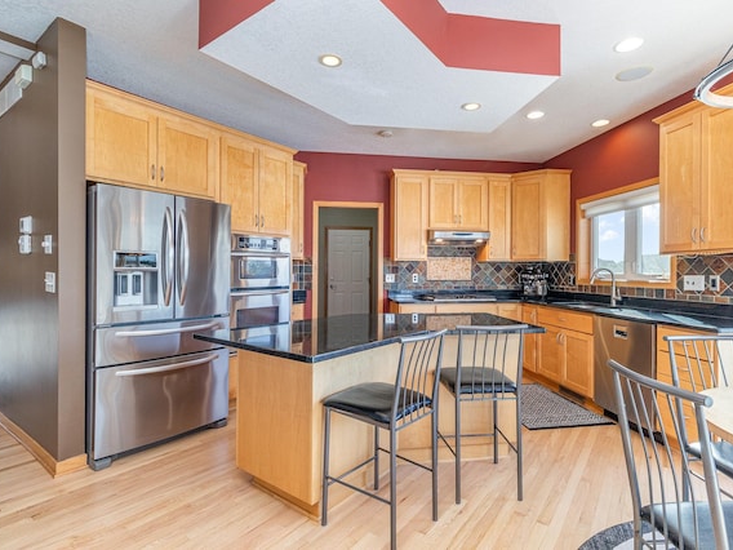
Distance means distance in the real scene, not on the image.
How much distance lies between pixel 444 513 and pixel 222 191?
2.88 meters

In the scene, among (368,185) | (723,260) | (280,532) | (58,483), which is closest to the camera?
(280,532)

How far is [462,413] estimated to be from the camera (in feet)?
8.50

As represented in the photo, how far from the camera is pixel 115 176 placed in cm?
277

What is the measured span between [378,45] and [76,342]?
2.42m

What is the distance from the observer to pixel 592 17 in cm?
229

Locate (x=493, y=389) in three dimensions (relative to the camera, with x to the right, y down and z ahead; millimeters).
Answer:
(686, 616, 2204)

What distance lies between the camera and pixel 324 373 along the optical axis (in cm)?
204

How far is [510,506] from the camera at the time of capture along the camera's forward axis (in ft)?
6.96

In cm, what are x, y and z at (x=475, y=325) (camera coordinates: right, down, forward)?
(61, 29, 230)

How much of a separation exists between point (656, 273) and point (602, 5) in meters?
2.50

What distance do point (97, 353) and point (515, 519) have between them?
253 cm

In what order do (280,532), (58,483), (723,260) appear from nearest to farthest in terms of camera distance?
(280,532) → (58,483) → (723,260)

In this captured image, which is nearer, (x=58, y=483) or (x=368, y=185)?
(x=58, y=483)

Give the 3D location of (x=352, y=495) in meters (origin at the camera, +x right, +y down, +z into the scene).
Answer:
(-0.07, 1.19, 2.22)

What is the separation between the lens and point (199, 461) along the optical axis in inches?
105

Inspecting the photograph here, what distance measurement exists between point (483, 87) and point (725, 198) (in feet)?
5.71

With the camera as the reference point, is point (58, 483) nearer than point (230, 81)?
Yes

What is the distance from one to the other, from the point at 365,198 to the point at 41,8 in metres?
3.34

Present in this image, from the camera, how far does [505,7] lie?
7.34 feet

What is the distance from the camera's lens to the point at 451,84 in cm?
249

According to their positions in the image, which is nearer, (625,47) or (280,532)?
(280,532)

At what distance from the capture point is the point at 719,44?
2.56 metres
